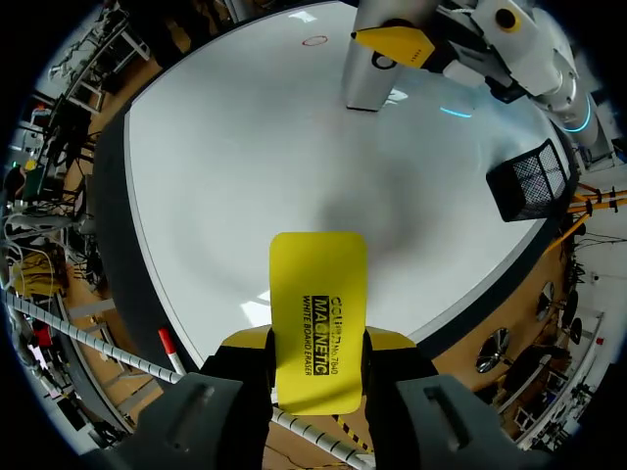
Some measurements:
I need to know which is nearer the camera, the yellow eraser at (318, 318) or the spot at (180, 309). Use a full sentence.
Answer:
When the yellow eraser at (318, 318) and the spot at (180, 309) are compared by distance to the camera, the closer is the yellow eraser at (318, 318).
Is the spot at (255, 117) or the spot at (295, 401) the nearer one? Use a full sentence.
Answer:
Comparing the spot at (255, 117) with the spot at (295, 401), the nearer to the camera is the spot at (295, 401).
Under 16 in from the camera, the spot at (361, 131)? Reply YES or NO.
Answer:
YES
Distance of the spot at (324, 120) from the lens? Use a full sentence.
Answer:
The distance from the camera to the spot at (324, 120) comes out to 8.0 in.
